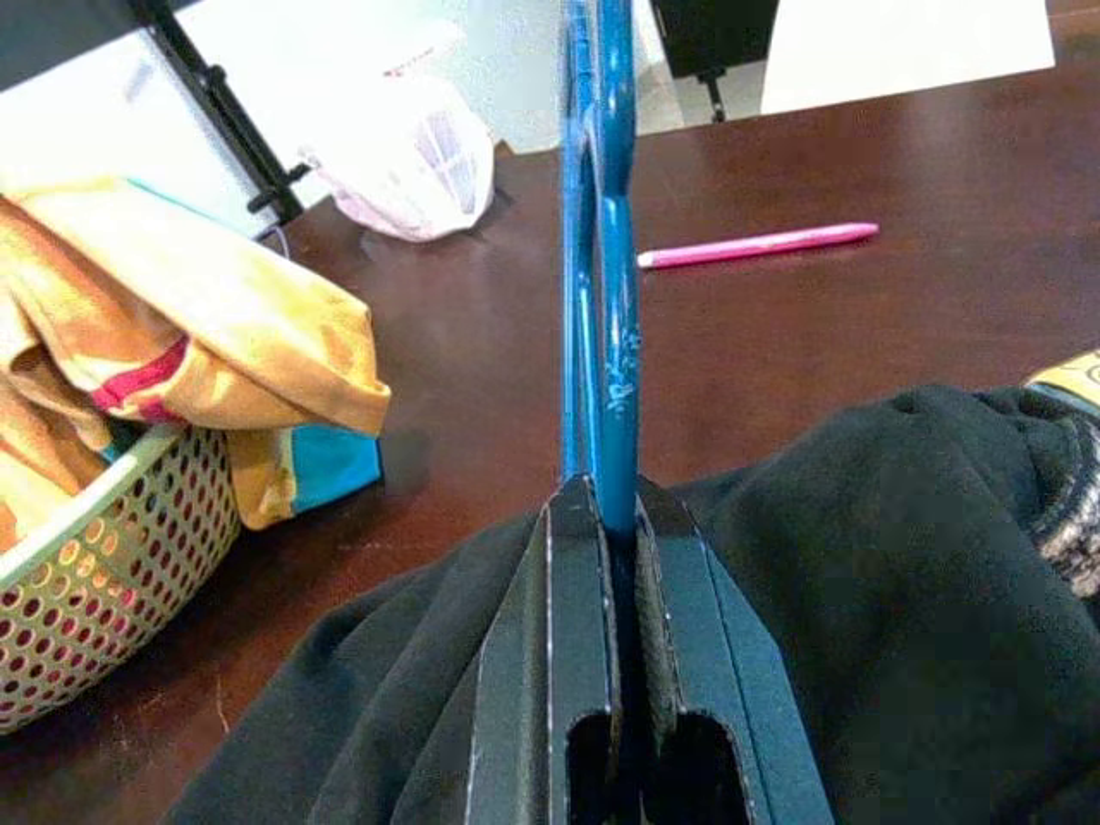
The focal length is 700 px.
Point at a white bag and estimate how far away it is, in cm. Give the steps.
Pixel: (406, 172)
Opposite edges: (369, 81), (475, 218)
Apparent size = √((475 − 369)² + (218 − 81)²) = 173 px
True size ≈ 15.7 cm
Depth = focal length × true size ÷ apparent size = 700 × 15.7 ÷ 173 = 63.5 cm
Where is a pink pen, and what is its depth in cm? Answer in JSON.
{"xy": [803, 239], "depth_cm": 39.3}
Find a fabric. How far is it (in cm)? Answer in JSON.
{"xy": [884, 542], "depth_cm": 13.5}
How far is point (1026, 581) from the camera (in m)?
0.115
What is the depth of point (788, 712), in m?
0.065
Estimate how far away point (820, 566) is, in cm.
14.2
